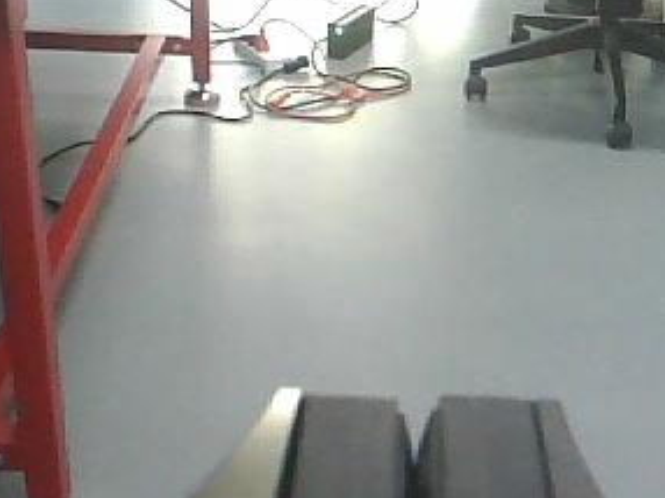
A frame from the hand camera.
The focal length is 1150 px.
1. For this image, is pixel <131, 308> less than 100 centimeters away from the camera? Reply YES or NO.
NO
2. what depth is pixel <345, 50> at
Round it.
303 centimeters
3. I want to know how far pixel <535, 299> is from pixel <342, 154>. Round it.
65 centimeters
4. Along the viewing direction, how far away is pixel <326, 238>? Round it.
204 centimeters
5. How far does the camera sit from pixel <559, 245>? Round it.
210 centimeters
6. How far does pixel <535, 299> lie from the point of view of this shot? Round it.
193 centimeters
